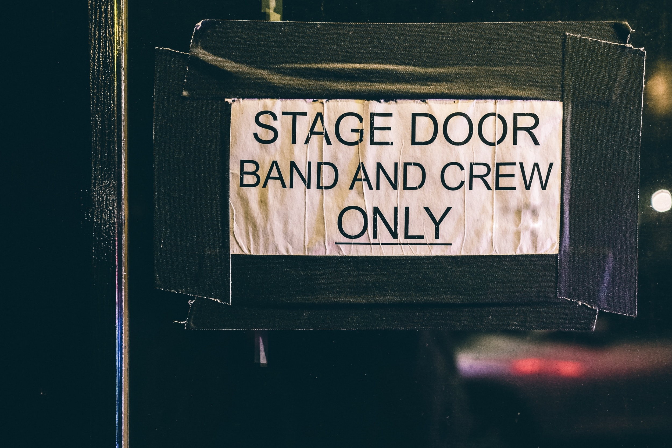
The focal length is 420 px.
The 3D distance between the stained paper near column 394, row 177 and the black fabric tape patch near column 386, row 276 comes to 0.06 m.
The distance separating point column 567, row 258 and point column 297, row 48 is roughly 0.21 m.
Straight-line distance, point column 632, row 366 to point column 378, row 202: 0.19 m.
